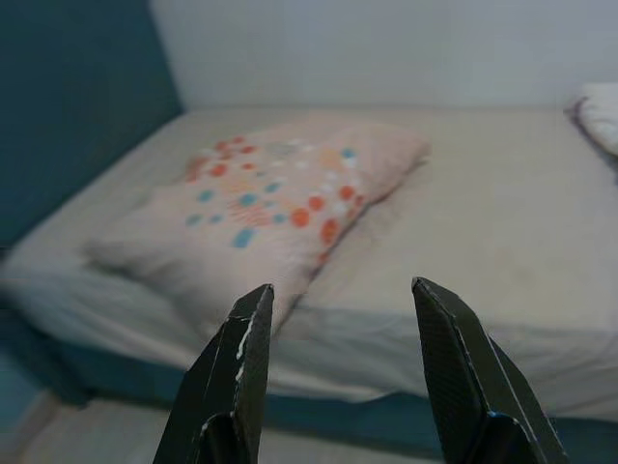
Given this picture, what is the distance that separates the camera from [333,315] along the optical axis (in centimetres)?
60.0

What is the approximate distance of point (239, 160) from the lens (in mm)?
704

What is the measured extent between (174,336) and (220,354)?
67.4 cm

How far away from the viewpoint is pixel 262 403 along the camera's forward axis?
0.294 feet

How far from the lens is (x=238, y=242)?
56.7 cm

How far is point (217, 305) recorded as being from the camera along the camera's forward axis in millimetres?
554

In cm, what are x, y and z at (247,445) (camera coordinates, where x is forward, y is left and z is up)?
(7.5, 1.3, -4.1)

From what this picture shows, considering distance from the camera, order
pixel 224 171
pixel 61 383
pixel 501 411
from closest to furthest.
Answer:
pixel 501 411 < pixel 224 171 < pixel 61 383

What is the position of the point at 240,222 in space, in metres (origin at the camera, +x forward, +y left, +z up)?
(0.588, 0.108, 0.012)

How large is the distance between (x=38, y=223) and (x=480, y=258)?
2.973 feet

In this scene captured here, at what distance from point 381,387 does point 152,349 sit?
1.398 feet

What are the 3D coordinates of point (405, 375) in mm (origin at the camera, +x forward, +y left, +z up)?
(616, -143, -226)

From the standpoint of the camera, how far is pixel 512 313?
1.828 ft

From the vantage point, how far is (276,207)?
0.615m

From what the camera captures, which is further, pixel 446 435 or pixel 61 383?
pixel 61 383

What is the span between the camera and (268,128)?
0.799 meters

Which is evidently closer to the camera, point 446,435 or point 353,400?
point 446,435

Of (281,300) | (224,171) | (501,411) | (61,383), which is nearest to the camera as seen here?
(501,411)

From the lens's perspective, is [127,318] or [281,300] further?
[127,318]

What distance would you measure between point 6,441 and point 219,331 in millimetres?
1124

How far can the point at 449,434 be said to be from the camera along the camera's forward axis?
0.081 m

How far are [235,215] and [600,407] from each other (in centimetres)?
59.0
